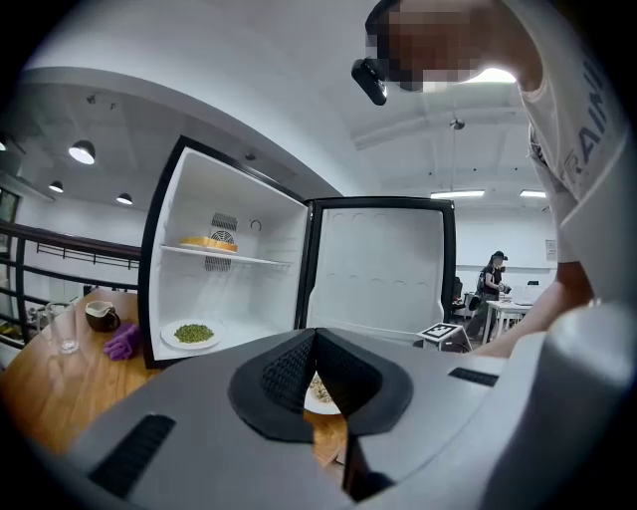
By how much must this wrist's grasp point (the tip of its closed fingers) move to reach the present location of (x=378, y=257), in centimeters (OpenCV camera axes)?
(16.0, -4.8, 27.0)

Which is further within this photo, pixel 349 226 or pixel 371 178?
pixel 371 178

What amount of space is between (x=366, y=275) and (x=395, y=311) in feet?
0.393

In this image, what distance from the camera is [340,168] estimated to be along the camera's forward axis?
2180 millimetres

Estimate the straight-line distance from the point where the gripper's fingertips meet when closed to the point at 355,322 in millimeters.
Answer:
320

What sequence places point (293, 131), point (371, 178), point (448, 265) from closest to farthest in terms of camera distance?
point (448, 265) < point (293, 131) < point (371, 178)

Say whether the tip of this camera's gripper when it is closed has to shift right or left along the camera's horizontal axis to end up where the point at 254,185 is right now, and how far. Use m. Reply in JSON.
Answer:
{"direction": "left", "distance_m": 0.164}

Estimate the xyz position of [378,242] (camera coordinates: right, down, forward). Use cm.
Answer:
(17.0, -3.5, 38.3)

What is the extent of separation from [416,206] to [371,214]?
4.89 inches

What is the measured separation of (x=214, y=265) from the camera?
0.448m

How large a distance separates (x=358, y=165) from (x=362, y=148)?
0.343 meters

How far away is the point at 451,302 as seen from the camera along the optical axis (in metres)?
0.281

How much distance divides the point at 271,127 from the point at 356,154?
2.003 meters

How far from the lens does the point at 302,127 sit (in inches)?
58.88

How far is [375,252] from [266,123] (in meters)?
1.577

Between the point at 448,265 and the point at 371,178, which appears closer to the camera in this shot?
the point at 448,265

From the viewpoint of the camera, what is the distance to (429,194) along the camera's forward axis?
10.581ft

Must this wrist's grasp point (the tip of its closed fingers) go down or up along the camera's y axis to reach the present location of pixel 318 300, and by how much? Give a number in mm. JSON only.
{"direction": "down", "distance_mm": 75}

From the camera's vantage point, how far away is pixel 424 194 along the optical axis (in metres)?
3.280

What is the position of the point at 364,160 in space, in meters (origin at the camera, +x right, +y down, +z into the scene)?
(1.062, -2.033, 2.828)

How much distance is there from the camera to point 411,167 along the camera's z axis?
274.3 cm

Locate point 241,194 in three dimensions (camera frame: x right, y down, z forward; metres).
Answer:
(-0.213, -0.177, 0.393)

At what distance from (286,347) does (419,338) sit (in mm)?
281

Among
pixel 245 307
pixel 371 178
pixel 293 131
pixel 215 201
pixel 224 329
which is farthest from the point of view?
pixel 371 178

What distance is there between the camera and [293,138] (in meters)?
1.392

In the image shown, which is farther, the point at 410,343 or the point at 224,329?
the point at 224,329

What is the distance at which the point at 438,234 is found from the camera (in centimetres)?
31.7
